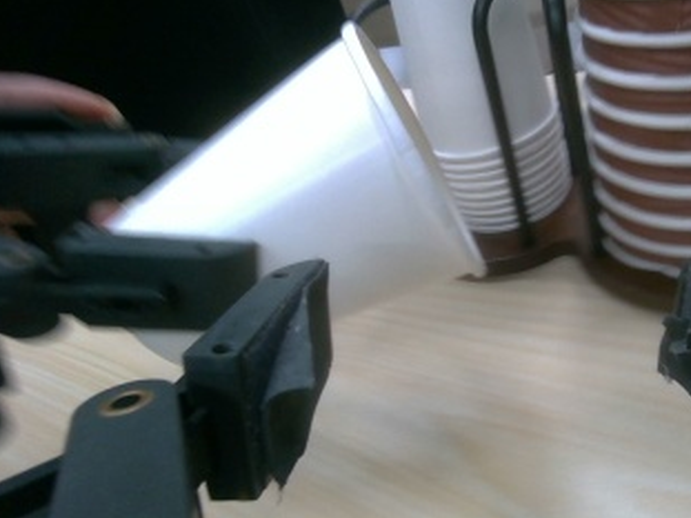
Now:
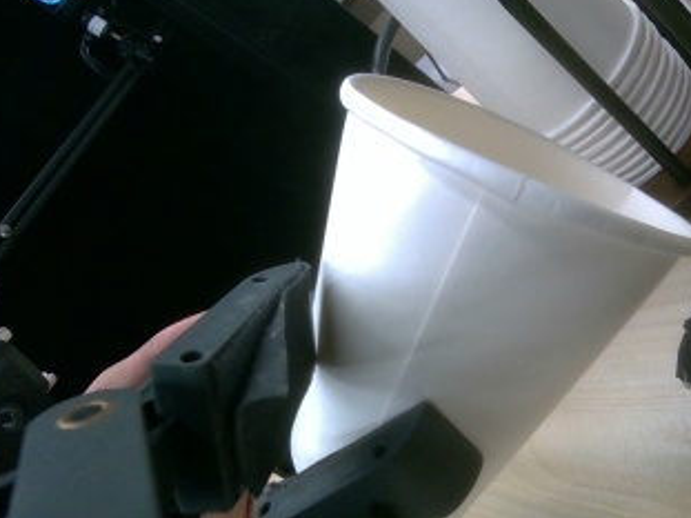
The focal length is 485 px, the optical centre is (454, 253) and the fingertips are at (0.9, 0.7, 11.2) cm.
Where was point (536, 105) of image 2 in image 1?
[454, 128]
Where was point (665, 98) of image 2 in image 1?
[544, 179]
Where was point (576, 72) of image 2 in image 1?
[496, 120]
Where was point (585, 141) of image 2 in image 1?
[471, 176]
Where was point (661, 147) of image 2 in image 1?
[522, 212]
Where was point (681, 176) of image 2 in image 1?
[525, 240]
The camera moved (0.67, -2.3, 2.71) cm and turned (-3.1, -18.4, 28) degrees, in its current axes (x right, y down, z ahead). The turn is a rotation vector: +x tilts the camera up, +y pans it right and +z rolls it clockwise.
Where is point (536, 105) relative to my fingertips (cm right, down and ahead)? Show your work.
In image 1: (454, 128)
Lens distortion: small
Without the rotation = (454, 128) rotated by (3.1, 18.4, -28) degrees = (540, 73)
Disparity in y = 73 − 105 = -32 px
Pixels from centre = 73 − 253 = -180 px
Depth = (focal length × move down − pixels from centre × move ahead) / disparity = (485 × (-2.3) − (-180) × 2.71) / (-32) = (-1115.5 − (-487.8)) / (-32) = -627.7 / (-32) = 19.6 cm
Right of the camera = (x − centre x) × depth / focal length = (536 − 454) × 19.6 / 485 = 3.3 cm
Down from the camera = (y − centre y) × depth / focal length = (105 − 253) × 19.6 / 485 = -6.0 cm
From the fingertips = (right, down, depth) − fingertips = (3.3, -6.0, 19.6) − (0.9, 0.7, 11.2) = (2.4, -6.7, 8.4) cm
Between the fingers? no
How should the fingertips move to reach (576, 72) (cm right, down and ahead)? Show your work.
In image 1: (496, 120)
Lens distortion: small
Without the rotation = (496, 120) rotated by (3.1, 18.4, -28) degrees = (576, 40)
Disparity in y = 40 − 72 = -32 px
Pixels from centre = 40 − 253 = -213 px
Depth = (focal length × move down − pixels from centre × move ahead) / disparity = (485 × (-2.3) − (-213) × 2.71) / (-32) = (-1115.5 − (-577.23)) / (-32) = -538.27 / (-32) = 16.8 cm
Right of the camera = (x − centre x) × depth / focal length = (576 − 454) × 16.8 / 485 = 4.2 cm
Down from the camera = (y − centre y) × depth / focal length = (72 − 253) × 16.8 / 485 = -6.3 cm
From the fingertips = (right, down, depth) − fingertips = (4.2, -6.3, 16.8) − (0.9, 0.7, 11.2) = (3.3, -7.0, 5.6) cm
Between the fingers? no
